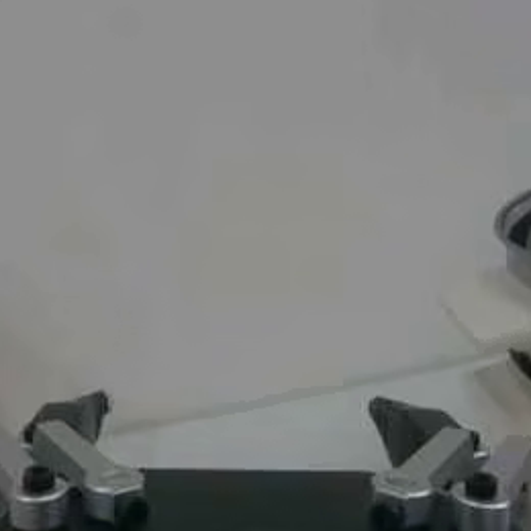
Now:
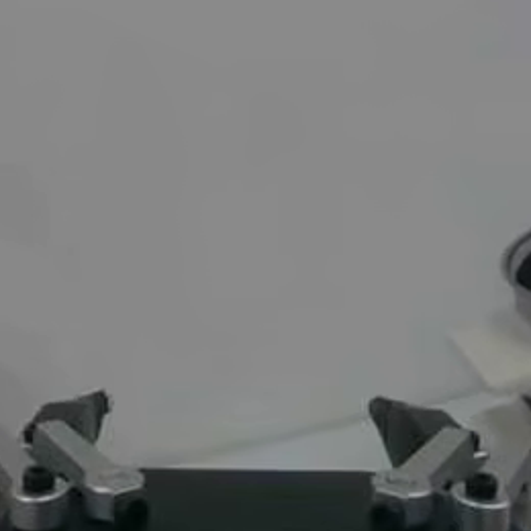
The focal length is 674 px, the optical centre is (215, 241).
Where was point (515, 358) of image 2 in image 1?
[505, 314]
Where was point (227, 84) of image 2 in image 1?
[224, 42]
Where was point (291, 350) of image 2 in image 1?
[280, 313]
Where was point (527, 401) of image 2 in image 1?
[515, 356]
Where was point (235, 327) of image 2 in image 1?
[226, 289]
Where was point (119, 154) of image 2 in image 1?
[112, 110]
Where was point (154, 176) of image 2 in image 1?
[147, 134]
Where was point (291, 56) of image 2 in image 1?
[289, 14]
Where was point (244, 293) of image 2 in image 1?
[235, 255]
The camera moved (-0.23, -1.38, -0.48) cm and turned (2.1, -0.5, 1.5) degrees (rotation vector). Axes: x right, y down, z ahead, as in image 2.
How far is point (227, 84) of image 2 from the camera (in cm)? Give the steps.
Same point in image 1: (224, 42)
Lens distortion: small
Without the rotation = (224, 42) rotated by (-2.1, 0.5, -1.5) degrees = (225, 68)
Parallax in y = 68 - 84 = -16 px
Pixels from centre = 68 - 241 = -173 px
Depth = (focal length * move down - pixels from centre * move ahead) / parallax = (674 * (-1.38) - (-173) * (-0.48)) / (-16) = (-930.12 - 83.04) / (-16) = -1013.16 / (-16) = 63.3 cm
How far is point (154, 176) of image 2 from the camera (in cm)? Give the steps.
Same point in image 1: (147, 134)
Lens distortion: small
Without the rotation = (147, 134) rotated by (-2.1, 0.5, -1.5) degrees = (151, 161)
Parallax in y = 161 - 176 = -15 px
Pixels from centre = 161 - 241 = -80 px
Depth = (focal length * move down - pixels from centre * move ahead) / parallax = (674 * (-1.38) - (-80) * (-0.48)) / (-15) = (-930.12 - 38.4) / (-15) = -968.52 / (-15) = 64.6 cm
